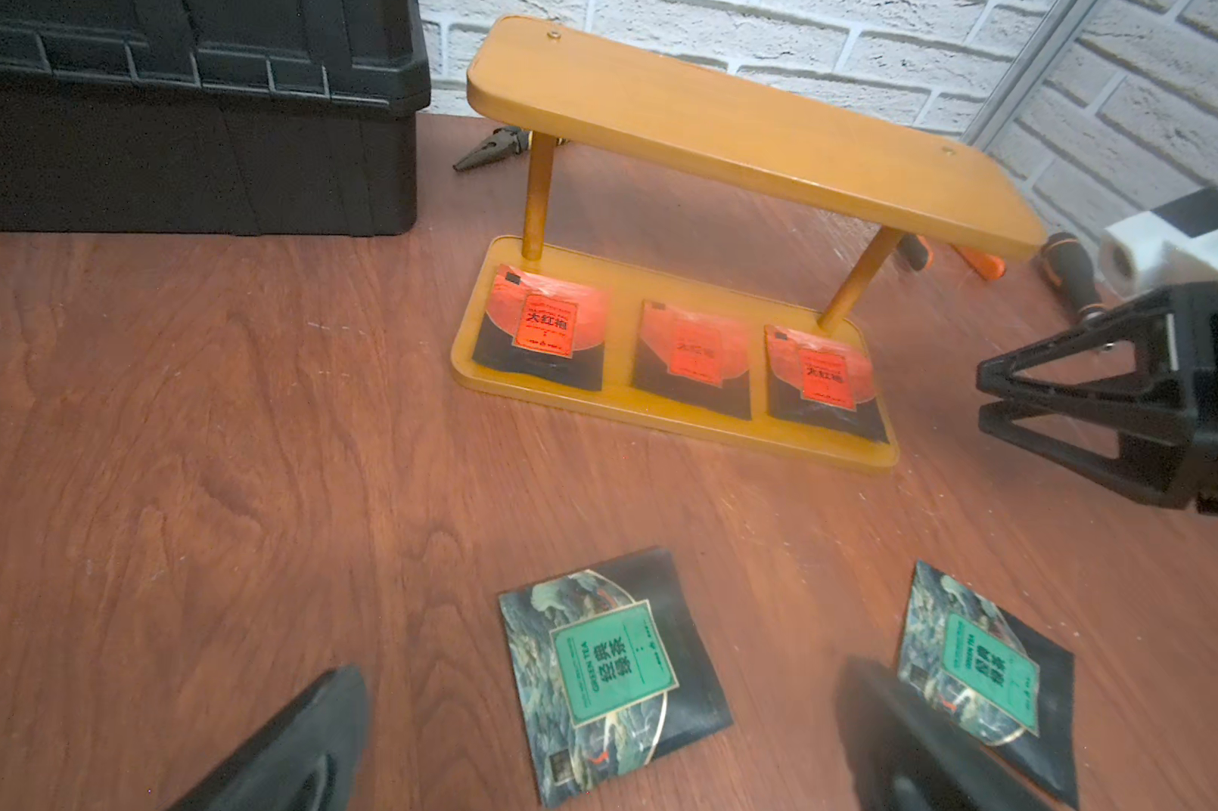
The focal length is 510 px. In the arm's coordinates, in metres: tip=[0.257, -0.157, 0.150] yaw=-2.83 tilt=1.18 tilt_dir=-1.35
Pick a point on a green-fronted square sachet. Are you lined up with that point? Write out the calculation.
Green-fronted square sachet: pixel (613, 661)
Where the gripper would land if lowered straight down: (530, 772)
Offset right in the image ≈ 0.034 m
Offset up in the image ≈ 0.040 m
Image right, in the arm's axes = (cos(yaw), sin(yaw)) = (cos(-2.83), sin(-2.83)) = (-0.952, -0.307)
Image up, in the arm's axes = (-sin(yaw), cos(yaw)) = (0.307, -0.952)
Move = offset right * image right + offset up * image up = 0.034 * (-0.952, -0.307) + 0.040 * (0.307, -0.952) = (-0.020, -0.049) m
Goal = tip + move = (0.257, -0.157) + (-0.020, -0.049) = (0.237, -0.206) m
Length of the move = sqrt((-0.020)^2 + (-0.049)^2) = 0.053 m
Lined up (within 0.02 m)? 0.053 >= 0.02, so no
